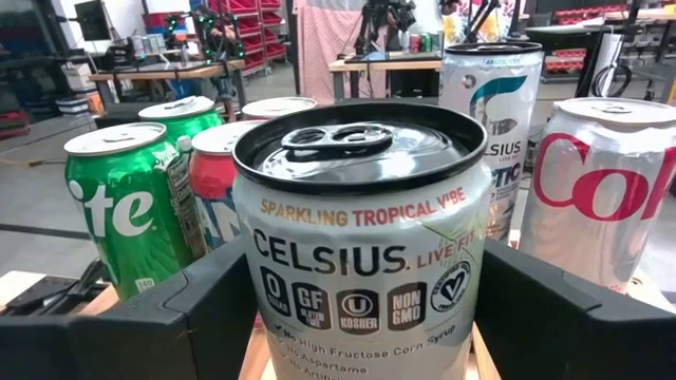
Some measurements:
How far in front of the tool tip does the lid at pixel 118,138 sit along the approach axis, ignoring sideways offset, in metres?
Roughly 0.098 metres ahead of the tips.
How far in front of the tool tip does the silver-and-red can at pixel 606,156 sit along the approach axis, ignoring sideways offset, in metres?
Roughly 0.071 metres ahead of the tips.
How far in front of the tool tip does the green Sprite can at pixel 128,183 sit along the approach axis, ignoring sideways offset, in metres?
Roughly 0.078 metres ahead of the tips.
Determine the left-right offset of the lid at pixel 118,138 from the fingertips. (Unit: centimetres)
Approximately 13.6 centimetres left.
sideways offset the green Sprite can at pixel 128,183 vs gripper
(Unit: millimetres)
Roughly 123 millimetres left.
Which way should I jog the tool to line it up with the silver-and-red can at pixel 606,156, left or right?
Should be right.
